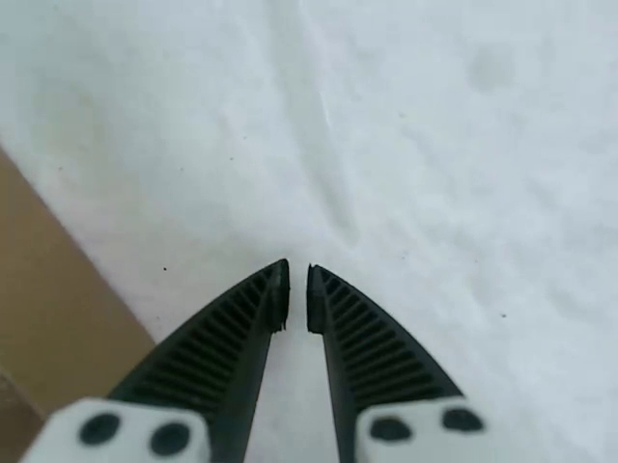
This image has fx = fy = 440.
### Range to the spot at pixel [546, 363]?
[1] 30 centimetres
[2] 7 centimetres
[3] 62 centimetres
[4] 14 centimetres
[4]

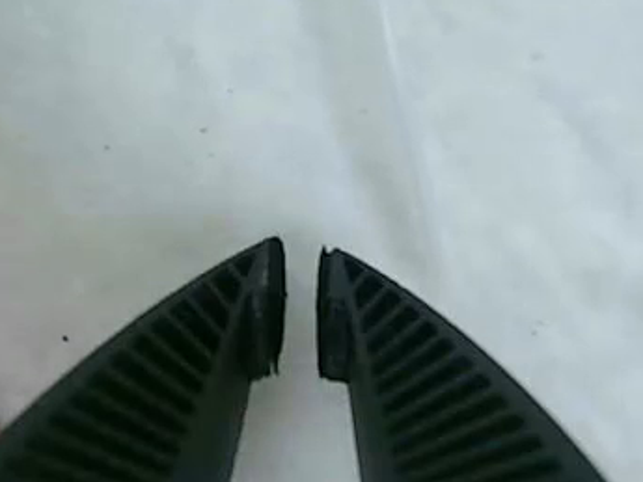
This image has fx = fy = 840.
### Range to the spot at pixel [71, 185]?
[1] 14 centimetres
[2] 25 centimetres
[1]

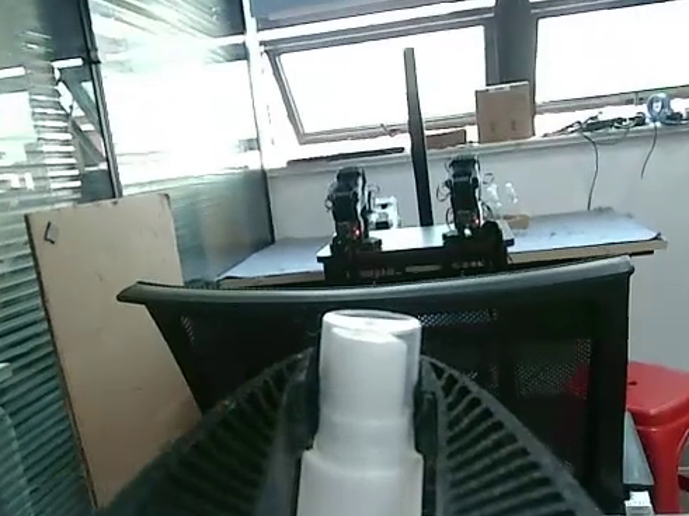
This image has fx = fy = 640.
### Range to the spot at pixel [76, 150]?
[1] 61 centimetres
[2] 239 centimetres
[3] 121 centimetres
[3]

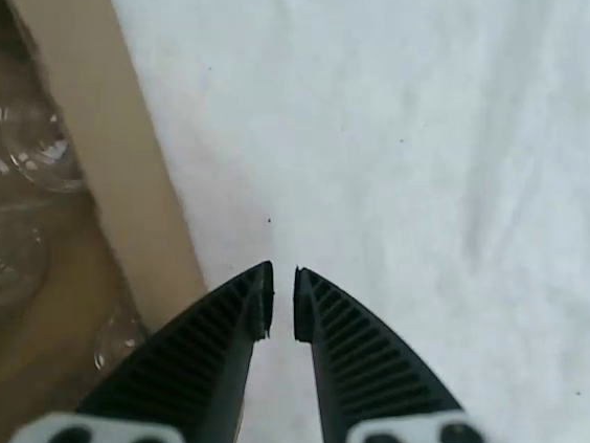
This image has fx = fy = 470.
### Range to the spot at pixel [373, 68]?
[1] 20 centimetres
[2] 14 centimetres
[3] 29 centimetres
[2]

